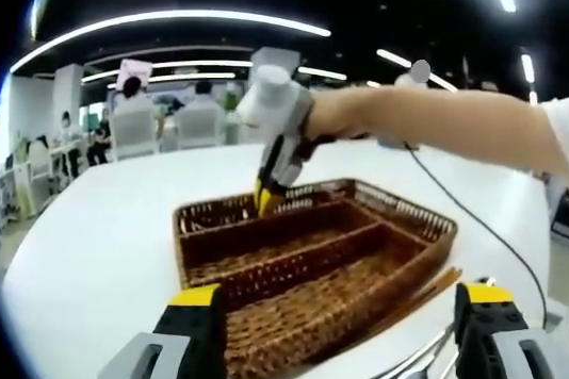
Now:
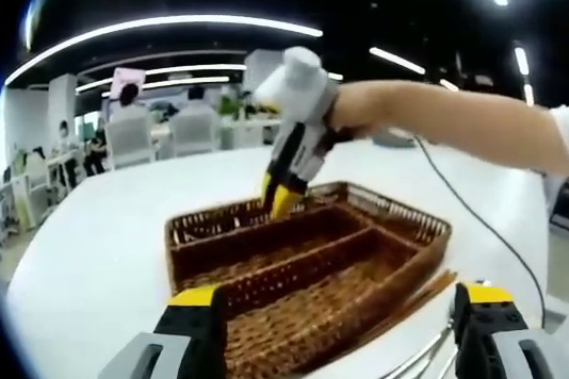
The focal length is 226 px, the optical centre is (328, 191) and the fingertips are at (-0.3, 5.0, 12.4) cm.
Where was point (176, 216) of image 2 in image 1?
[184, 205]
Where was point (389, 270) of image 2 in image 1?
[397, 265]
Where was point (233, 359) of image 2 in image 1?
[242, 348]
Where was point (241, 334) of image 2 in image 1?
[250, 324]
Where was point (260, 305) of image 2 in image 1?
[270, 295]
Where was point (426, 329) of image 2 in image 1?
[432, 325]
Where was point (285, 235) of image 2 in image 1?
[294, 228]
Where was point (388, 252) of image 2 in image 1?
[395, 248]
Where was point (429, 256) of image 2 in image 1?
[436, 252]
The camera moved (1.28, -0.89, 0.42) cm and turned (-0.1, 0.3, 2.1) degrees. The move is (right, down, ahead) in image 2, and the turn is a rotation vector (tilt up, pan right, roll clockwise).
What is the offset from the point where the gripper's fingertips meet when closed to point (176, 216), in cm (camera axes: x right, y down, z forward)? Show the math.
Same point in image 1: (184, 205)
Lens distortion: too large to triangulate
Depth by eye ≈ 26.9 cm
Right of the camera ≈ -21.8 cm
Down from the camera ≈ 3.7 cm
Offset = (right, down, depth) - fingertips = (-21.8, 3.7, 26.9) - (-0.3, 5.0, 12.4) = (-21.5, -1.3, 14.5) cm
Between the fingers? no
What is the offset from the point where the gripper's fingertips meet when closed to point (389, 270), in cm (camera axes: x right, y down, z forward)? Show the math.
Same point in image 1: (397, 265)
Lens distortion: small
Without the rotation = (397, 265) rotated by (0.1, -0.3, -2.1) degrees = (398, 262)
Shift in x = 398 - 389 = 9 px, too small to triangulate
Depth by eye ≈ 26.7 cm
Right of the camera ≈ 7.8 cm
Down from the camera ≈ 10.2 cm
Offset = (right, down, depth) - fingertips = (7.8, 10.2, 26.7) - (-0.3, 5.0, 12.4) = (8.1, 5.2, 14.3) cm
Between the fingers? no
